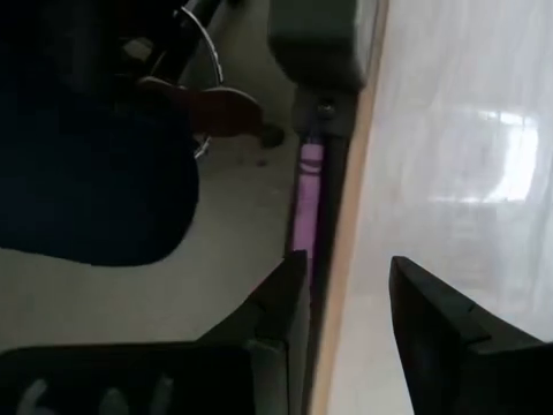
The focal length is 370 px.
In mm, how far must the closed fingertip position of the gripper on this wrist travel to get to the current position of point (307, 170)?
56

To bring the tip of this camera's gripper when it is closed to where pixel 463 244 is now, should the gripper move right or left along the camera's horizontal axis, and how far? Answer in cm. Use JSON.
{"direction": "right", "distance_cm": 5.7}

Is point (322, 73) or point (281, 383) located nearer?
point (281, 383)

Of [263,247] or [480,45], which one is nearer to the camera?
[480,45]

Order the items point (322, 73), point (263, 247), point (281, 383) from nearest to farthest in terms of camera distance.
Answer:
1. point (281, 383)
2. point (322, 73)
3. point (263, 247)

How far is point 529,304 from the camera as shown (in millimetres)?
146

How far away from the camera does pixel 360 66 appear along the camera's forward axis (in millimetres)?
119

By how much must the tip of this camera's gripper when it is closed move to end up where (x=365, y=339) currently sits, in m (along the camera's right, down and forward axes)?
(0.016, 0.036, 0.047)

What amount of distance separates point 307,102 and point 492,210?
89 millimetres

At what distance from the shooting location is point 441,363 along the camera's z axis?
0.07 m

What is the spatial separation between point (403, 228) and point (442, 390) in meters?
0.09

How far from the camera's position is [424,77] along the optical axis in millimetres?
150

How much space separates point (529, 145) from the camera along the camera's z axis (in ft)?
0.47

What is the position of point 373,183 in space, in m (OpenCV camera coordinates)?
(0.041, -0.010, 0.154)

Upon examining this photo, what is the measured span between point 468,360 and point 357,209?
0.322 ft

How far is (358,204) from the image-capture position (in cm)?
15.4

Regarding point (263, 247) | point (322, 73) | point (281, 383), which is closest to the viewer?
point (281, 383)

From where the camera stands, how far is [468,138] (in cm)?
14.8

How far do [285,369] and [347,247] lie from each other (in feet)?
0.30

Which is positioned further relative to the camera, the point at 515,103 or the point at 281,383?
the point at 515,103

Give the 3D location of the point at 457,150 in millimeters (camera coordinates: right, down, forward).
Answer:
(75, -24, 149)

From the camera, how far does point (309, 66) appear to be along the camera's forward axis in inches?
4.75

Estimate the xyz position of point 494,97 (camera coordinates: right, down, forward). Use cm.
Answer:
(9.1, -4.6, 14.7)

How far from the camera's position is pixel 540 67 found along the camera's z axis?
0.472 feet

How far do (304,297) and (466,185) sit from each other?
9.8 centimetres

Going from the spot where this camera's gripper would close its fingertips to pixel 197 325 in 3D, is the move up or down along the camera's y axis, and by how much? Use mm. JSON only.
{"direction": "down", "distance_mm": 204}
